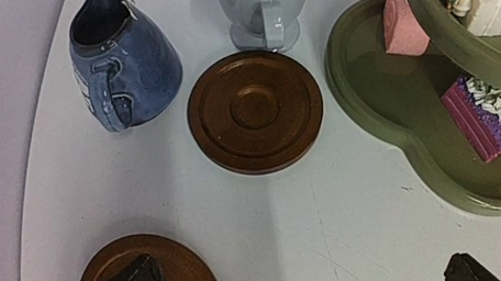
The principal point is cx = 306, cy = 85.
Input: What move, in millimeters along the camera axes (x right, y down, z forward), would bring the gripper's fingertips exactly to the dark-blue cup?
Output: -130, -64, 159
